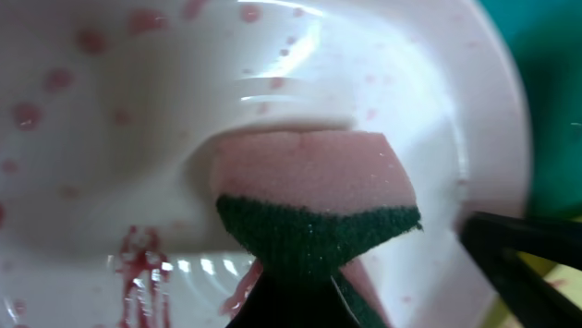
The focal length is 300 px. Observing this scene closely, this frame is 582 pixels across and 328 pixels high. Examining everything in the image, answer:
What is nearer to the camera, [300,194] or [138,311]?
[300,194]

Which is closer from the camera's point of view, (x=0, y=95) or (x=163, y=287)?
(x=0, y=95)

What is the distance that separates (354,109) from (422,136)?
0.033 m

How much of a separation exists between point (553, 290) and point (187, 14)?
0.510ft

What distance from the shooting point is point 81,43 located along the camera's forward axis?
0.236ft

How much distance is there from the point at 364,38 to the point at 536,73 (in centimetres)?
8.5

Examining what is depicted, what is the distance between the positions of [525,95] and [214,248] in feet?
0.455

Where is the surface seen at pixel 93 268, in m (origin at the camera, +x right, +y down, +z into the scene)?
(-0.059, 0.031, 0.089)

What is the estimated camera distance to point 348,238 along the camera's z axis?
7.3cm

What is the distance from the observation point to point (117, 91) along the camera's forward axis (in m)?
0.077

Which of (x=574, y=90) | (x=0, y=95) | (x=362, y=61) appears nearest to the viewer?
(x=0, y=95)

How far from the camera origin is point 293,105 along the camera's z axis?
0.094m

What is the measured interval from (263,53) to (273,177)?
36mm

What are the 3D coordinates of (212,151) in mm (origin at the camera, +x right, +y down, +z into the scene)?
(-23, -4, 88)

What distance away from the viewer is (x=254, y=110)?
0.296 ft

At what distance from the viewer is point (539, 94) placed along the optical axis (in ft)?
0.418

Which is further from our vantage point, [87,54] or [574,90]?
[574,90]

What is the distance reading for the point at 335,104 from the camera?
0.098 meters

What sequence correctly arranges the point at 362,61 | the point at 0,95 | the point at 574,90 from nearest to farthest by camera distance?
1. the point at 0,95
2. the point at 362,61
3. the point at 574,90

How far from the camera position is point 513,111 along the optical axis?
0.122 m

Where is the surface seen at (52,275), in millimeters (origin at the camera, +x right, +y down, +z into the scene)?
(-69, 32, 86)

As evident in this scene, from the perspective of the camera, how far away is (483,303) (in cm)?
13.5

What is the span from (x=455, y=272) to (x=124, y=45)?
0.503 ft
